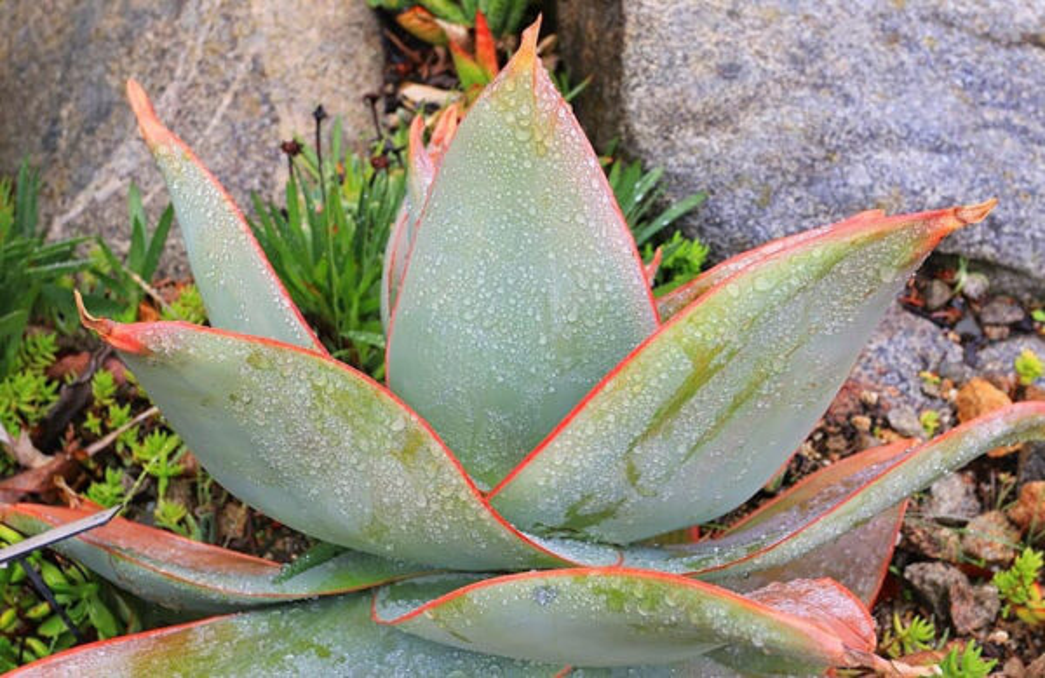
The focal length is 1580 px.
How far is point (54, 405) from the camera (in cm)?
93.9
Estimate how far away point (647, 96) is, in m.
1.09
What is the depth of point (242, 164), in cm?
116.3
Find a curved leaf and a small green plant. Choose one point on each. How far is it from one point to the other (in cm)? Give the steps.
Curved leaf: pixel (324, 448), depth ≈ 62.0 cm
Small green plant: pixel (335, 244), depth ≈ 96.6 cm
Difference in the image plane ≈ 10.7 cm
Depth difference = 96.6 - 62.0 = 34.6 cm
Total distance = √(difference in the image plane² + depth difference²) = √(10.7² + 34.6²) = 36.2 cm
